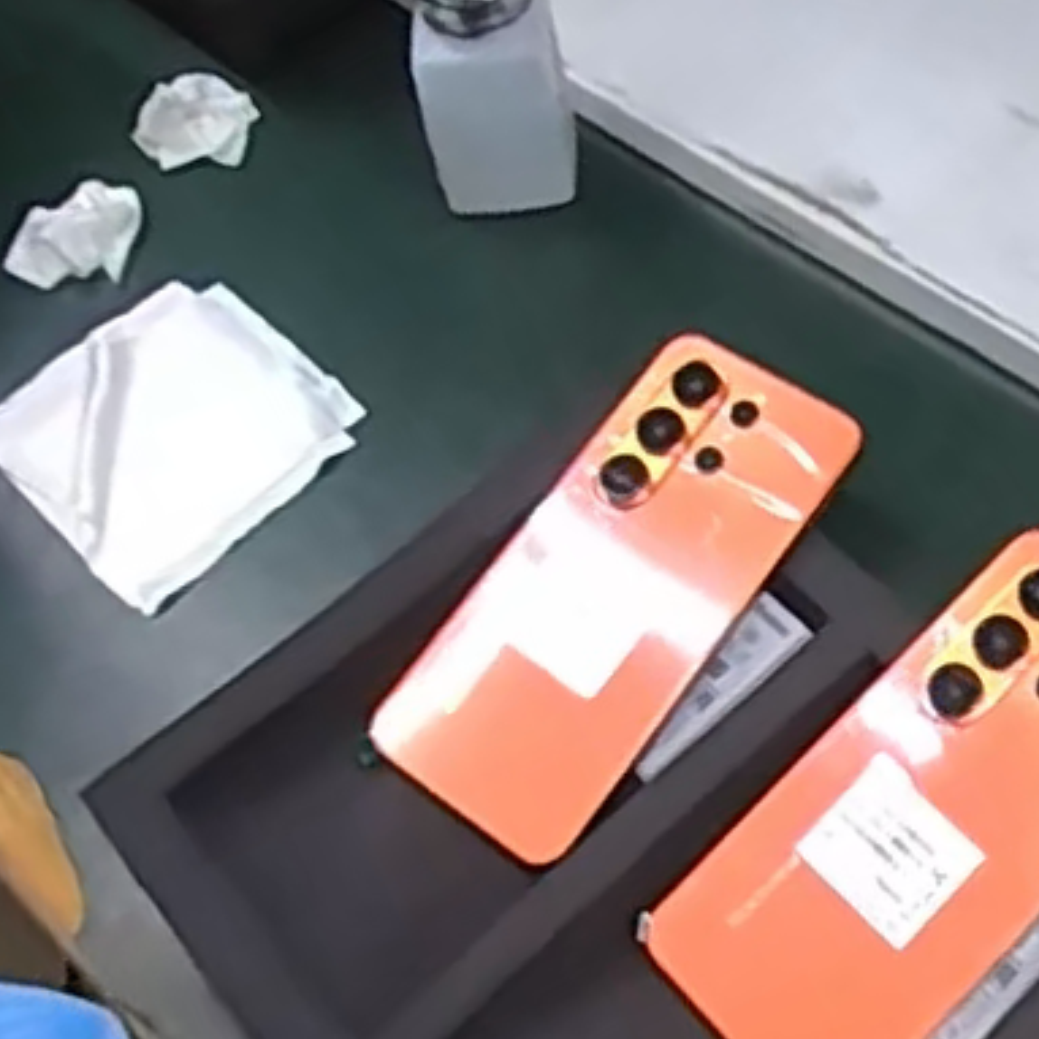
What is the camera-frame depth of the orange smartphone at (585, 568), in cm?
48.8
